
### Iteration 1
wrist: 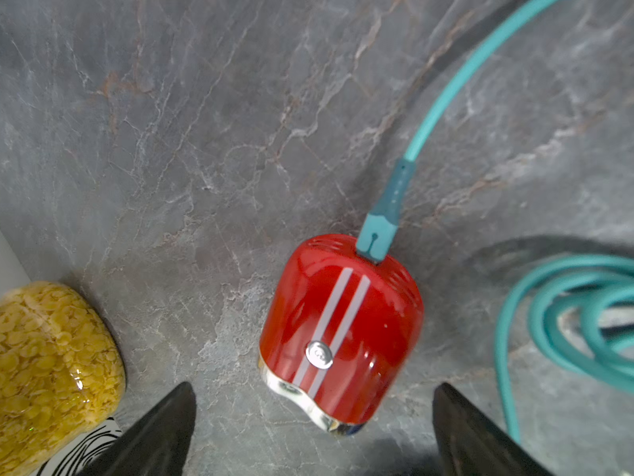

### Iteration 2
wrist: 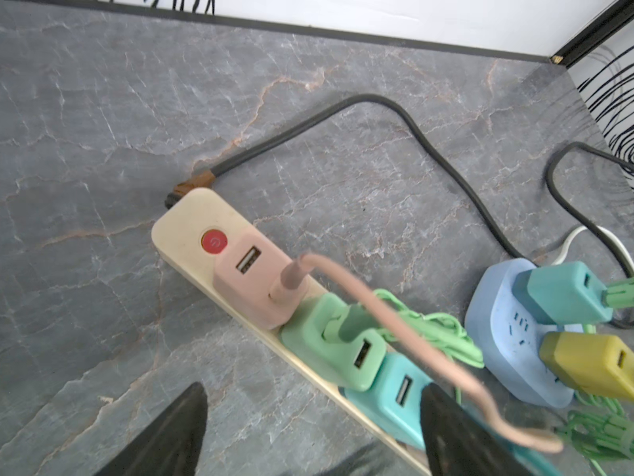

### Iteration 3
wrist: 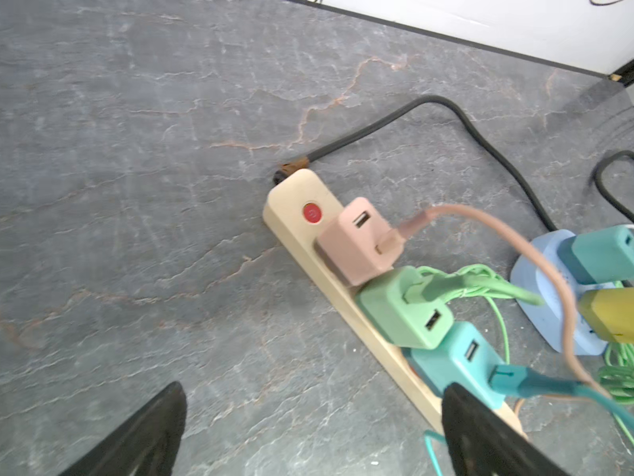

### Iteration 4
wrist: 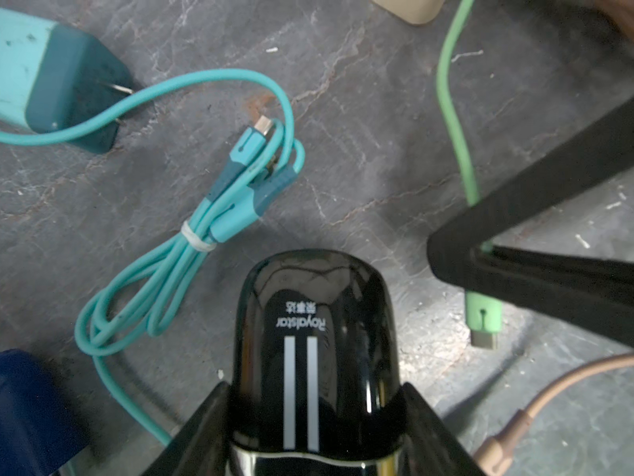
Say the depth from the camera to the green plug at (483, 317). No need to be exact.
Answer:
0.09 m
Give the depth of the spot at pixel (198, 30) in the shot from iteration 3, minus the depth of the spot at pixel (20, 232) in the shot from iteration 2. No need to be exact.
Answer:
0.09 m
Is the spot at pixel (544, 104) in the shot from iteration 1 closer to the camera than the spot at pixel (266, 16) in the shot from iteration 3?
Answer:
yes
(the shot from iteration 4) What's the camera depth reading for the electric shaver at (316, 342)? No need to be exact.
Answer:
0.08 m
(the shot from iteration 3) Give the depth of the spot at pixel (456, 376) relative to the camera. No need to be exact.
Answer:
0.15 m
